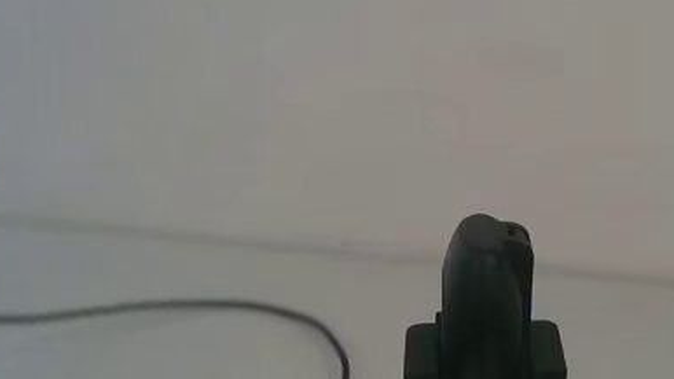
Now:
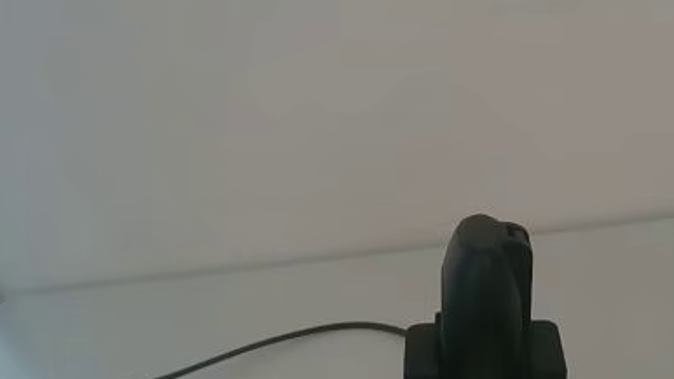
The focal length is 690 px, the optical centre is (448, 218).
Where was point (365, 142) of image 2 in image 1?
[324, 146]
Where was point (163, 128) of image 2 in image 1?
[126, 76]
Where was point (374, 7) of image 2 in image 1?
[376, 32]
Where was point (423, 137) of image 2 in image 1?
[379, 156]
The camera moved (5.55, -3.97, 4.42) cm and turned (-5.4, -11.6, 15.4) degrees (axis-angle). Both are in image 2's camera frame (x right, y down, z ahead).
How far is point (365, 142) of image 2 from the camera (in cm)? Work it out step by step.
Match in image 1: (324, 146)
Lens distortion: small
Corrected for the turn = (324, 146) rotated by (5.4, 11.6, -15.4) degrees = (440, 99)
Shift in x = 440 - 365 = 75 px
Pixels from centre = 440 - 448 = -8 px
Depth = (focal length × move right - pixels from centre × move ahead) / shift = (690 × 5.55 - (-8) × 4.42) / 75 = (3829.5 - (-35.36)) / 75 = 3864.86 / 75 = 51.5 cm
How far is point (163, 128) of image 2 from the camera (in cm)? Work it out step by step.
Match in image 1: (126, 76)
Lens distortion: small
Corrected for the turn = (126, 76) rotated by (5.4, 11.6, -15.4) degrees = (246, 89)
Shift in x = 246 - 163 = 83 px
Pixels from centre = 246 - 448 = -202 px
Depth = (focal length × move right - pixels from centre × move ahead) / shift = (690 × 5.55 - (-202) × 4.42) / 83 = (3829.5 - (-892.84)) / 83 = 4722.34 / 83 = 56.9 cm
